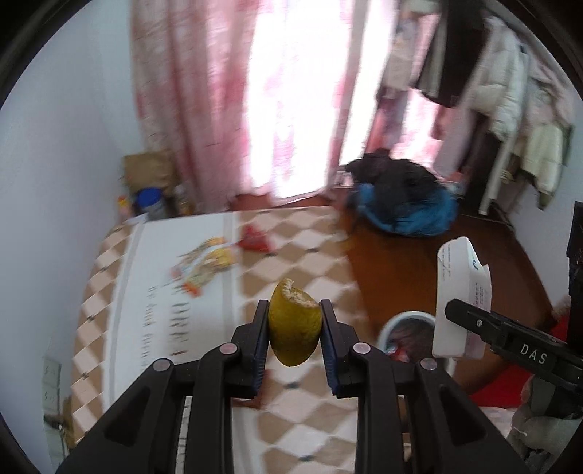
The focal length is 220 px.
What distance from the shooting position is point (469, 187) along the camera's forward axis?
2.919 feet

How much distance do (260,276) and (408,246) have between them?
94.4 centimetres

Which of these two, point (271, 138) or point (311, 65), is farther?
point (271, 138)

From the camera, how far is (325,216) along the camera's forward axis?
507 mm

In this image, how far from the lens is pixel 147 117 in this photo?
30.12 inches

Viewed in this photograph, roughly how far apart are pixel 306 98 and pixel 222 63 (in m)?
0.379

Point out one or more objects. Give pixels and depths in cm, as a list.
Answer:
- yellow fruit peel (294, 325): 9.4 cm
- bin (412, 334): 58.9 cm
- red wrapper (255, 239): 41.6 cm
- orange-and-yellow snack bag (204, 263): 35.4 cm

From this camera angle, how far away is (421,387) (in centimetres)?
5.5

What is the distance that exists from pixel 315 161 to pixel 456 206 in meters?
0.834

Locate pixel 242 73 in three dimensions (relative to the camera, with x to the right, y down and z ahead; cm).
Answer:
(-19.6, -66.8, 65.5)

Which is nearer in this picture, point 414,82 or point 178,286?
point 178,286

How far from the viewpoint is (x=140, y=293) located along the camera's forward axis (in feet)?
1.134

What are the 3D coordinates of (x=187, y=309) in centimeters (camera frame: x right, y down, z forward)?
(-18.1, 10.5, 34.0)

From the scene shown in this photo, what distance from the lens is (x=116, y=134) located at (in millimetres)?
746

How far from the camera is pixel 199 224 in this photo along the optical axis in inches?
18.42

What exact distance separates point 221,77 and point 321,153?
598 millimetres

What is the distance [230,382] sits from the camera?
6.4 centimetres

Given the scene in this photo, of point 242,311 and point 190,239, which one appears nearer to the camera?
point 242,311
